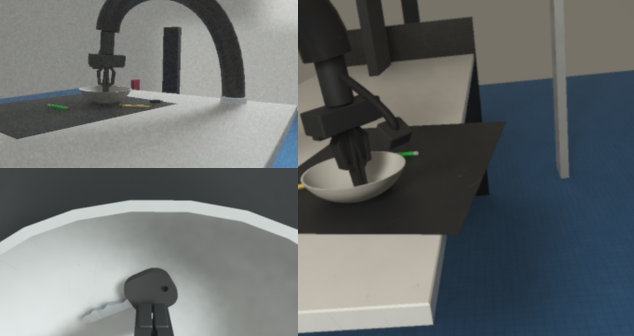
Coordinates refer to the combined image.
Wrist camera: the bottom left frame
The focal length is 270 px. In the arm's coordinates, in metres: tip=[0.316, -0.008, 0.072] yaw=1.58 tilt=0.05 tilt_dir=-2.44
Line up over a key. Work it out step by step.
Key: pixel (139, 292)
Going straight down, the gripper lands at: (151, 312)
Error right in the picture ≈ -0.006 m
Error up in the picture ≈ 0.013 m
Picture right, in the arm's axes = (cos(yaw), sin(yaw)) = (cos(1.58), sin(1.58)) = (-0.009, 1.000)
Picture up, in the arm's axes = (-sin(yaw), cos(yaw)) = (-1.000, -0.009)
Move = error right * picture right + error up * picture up = -0.006 * (-0.009, 1.000) + 0.013 * (-1.000, -0.009) = (-0.013, -0.006) m
Goal = tip + move = (0.316, -0.008) + (-0.013, -0.006) = (0.303, -0.014) m
Length of the move = sqrt((-0.013)^2 + (-0.006)^2) = 0.014 m
Lined up to begin with (within 0.02 m)? 0.014 < 0.02, so yes
